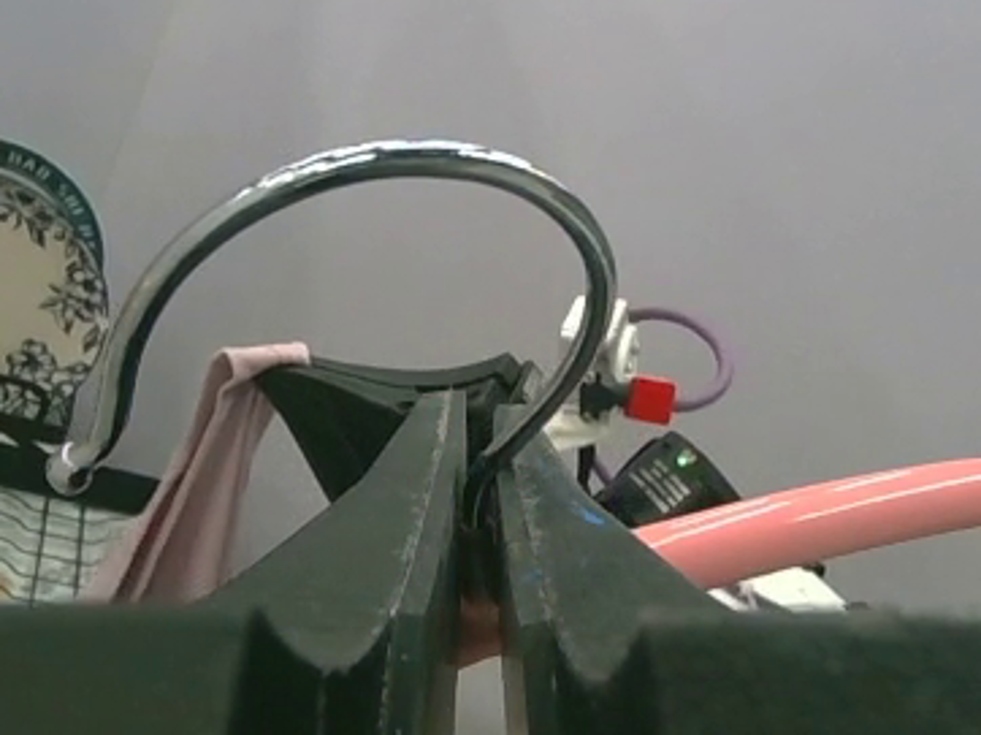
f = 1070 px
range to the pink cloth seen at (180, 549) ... 49.8 centimetres
